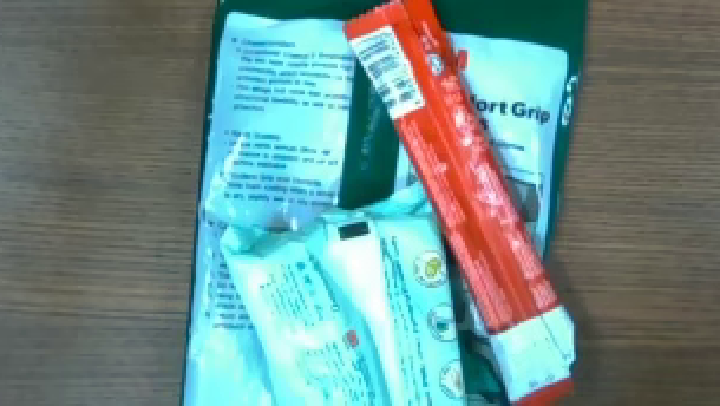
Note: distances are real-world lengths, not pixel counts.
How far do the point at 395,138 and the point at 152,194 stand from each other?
95 millimetres

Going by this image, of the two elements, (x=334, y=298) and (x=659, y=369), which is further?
(x=659, y=369)

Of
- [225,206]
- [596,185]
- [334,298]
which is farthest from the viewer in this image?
[596,185]

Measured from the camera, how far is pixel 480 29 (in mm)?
283

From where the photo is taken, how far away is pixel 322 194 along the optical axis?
0.930ft

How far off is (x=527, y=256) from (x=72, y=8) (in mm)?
194

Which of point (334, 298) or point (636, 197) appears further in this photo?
point (636, 197)

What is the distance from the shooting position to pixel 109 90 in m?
0.293

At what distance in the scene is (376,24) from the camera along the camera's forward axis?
0.892 ft

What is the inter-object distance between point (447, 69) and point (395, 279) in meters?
0.076

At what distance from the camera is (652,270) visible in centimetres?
30.3

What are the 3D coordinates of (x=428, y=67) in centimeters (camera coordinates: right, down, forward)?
(2.4, -4.8, 26.8)

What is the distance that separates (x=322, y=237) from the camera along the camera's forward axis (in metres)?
0.261

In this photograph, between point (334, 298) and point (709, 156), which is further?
point (709, 156)

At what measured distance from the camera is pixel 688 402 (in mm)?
306

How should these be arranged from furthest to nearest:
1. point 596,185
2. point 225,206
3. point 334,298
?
point 596,185 → point 225,206 → point 334,298

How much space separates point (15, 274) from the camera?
294 millimetres

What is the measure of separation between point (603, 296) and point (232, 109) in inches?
6.33

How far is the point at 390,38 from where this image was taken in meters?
0.270

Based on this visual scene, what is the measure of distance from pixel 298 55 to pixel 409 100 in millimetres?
46

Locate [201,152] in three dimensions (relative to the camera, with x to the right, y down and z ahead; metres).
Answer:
(-0.060, -0.020, 0.294)

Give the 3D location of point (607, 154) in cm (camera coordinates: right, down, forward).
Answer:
(9.8, -1.9, 30.1)

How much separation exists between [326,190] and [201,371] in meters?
0.078
